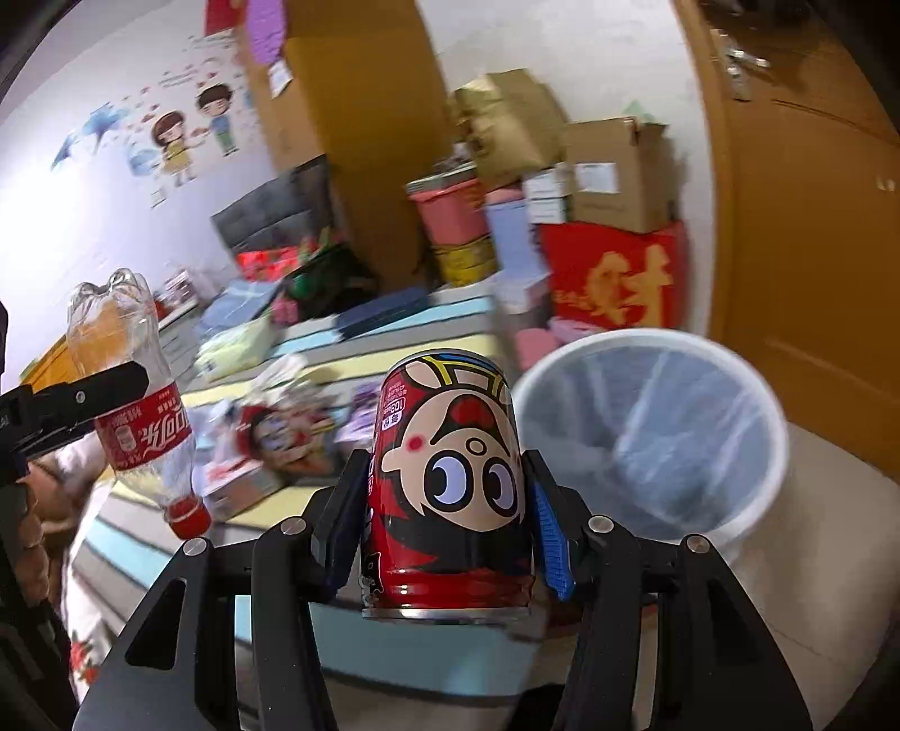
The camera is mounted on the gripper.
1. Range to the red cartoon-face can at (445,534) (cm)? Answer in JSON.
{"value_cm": 7.2}
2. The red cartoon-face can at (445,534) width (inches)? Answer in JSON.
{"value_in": 1.6}
